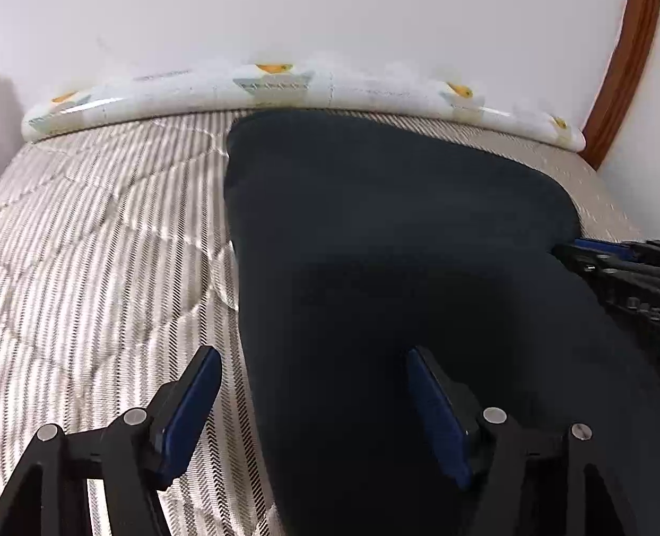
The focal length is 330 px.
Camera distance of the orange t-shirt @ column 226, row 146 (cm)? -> not found
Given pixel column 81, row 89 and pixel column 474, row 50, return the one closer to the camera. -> pixel column 81, row 89
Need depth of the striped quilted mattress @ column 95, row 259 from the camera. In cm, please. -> 17.8cm
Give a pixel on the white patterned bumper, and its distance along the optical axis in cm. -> column 296, row 89, 33.9cm
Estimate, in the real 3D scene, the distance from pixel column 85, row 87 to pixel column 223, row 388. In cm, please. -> 39.4cm
